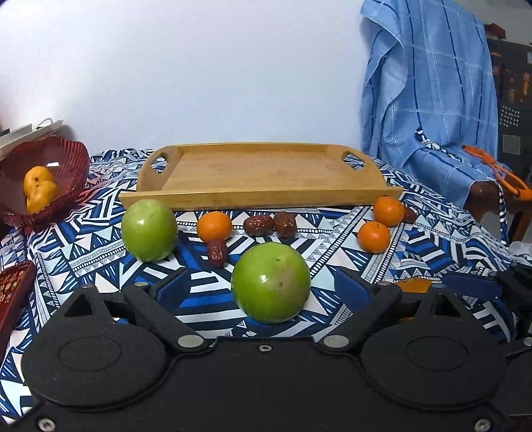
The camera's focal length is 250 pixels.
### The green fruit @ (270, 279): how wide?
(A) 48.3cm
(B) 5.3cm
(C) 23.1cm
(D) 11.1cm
B

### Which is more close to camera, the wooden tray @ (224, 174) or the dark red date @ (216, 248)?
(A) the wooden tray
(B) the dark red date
B

